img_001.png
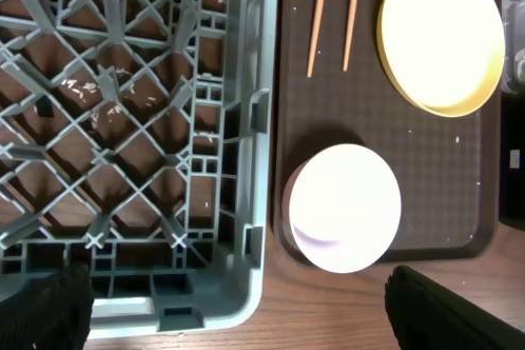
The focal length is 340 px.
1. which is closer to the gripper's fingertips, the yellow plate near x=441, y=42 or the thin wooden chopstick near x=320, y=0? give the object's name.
thin wooden chopstick
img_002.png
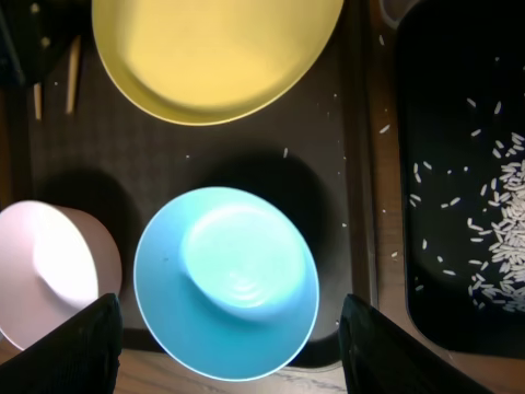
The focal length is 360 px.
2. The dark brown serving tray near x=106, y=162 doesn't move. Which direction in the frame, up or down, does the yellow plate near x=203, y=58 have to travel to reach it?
down
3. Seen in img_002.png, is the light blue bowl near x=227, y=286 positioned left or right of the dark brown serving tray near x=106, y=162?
right
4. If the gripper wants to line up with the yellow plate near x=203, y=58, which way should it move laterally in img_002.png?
left
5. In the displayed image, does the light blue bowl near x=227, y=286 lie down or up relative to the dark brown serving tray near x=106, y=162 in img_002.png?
down
